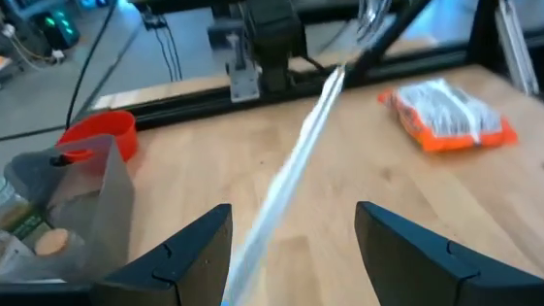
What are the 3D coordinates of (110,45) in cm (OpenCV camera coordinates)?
(-199.1, -132.2, 378.7)

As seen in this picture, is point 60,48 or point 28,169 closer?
point 28,169

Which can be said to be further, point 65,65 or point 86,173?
point 65,65

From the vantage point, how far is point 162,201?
40.6 centimetres

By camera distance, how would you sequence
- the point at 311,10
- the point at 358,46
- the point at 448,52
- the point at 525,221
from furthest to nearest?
the point at 311,10, the point at 358,46, the point at 448,52, the point at 525,221

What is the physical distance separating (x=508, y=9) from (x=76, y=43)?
4889mm

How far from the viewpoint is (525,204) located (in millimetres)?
328

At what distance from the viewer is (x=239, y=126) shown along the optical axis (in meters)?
0.520

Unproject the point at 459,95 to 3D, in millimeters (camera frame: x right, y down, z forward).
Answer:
(252, -77, 430)

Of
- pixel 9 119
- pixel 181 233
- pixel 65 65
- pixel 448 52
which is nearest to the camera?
pixel 181 233

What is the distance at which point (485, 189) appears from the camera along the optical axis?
350 mm

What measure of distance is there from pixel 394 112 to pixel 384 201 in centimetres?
18.6

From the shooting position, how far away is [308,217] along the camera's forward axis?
0.354 m

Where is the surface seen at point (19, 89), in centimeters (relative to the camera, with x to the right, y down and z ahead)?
(-262.0, -65.5, 315.3)

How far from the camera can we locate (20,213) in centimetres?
30.3

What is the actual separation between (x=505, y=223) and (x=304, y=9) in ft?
2.111

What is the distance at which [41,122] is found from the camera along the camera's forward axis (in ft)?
8.265

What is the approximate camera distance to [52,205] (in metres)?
0.426

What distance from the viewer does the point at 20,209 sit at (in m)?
0.303

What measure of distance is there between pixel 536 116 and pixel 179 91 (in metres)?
0.590

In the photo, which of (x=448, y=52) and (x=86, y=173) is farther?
(x=448, y=52)

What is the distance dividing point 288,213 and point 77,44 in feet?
15.943

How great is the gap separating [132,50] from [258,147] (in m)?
3.694
